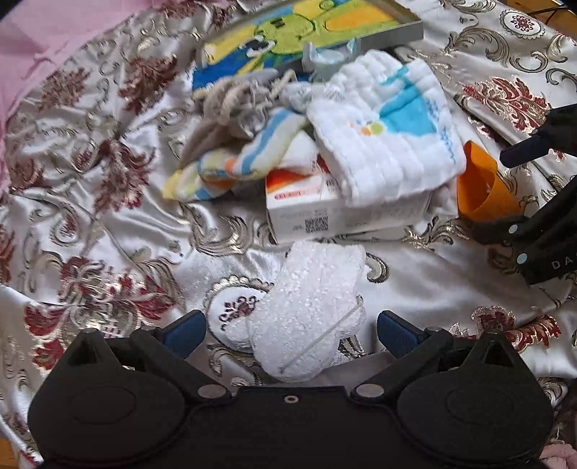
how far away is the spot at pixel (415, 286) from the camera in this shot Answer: 17.7 centimeters or so.
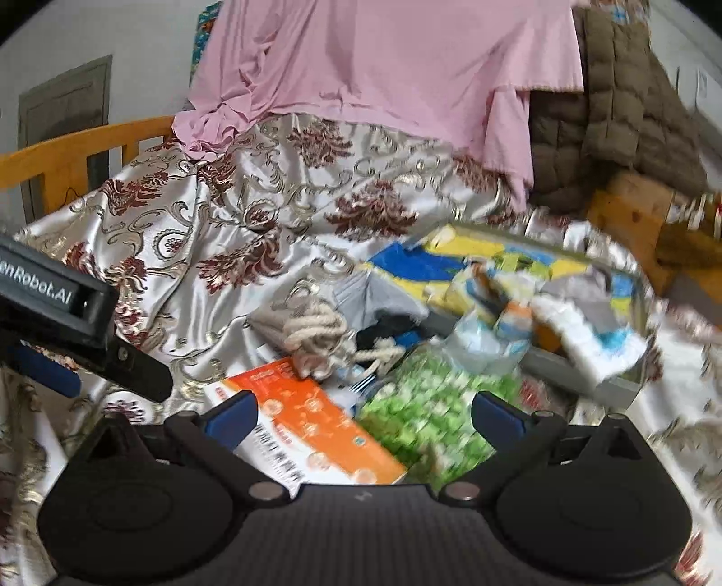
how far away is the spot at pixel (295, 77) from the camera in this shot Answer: 88.5 centimeters or so.
